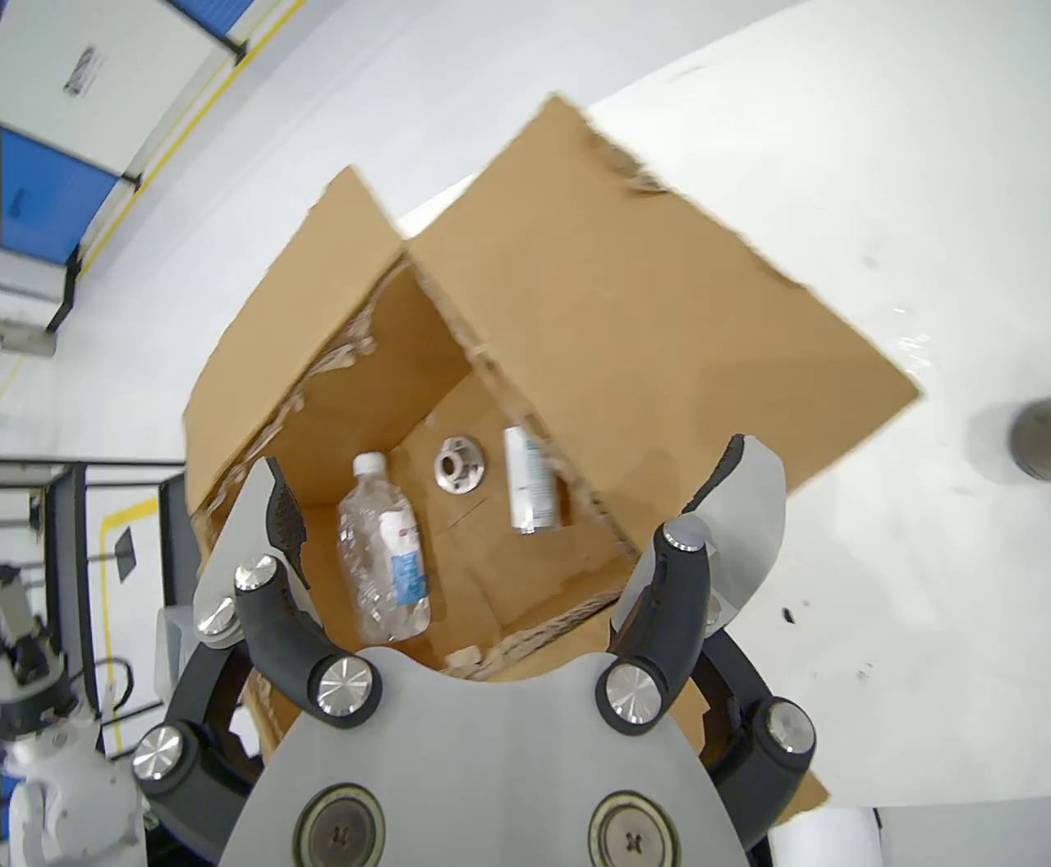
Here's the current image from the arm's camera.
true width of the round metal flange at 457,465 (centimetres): 4.9
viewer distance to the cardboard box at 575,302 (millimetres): 204
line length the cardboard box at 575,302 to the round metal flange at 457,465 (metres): 0.214
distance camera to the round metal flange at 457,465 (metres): 0.375
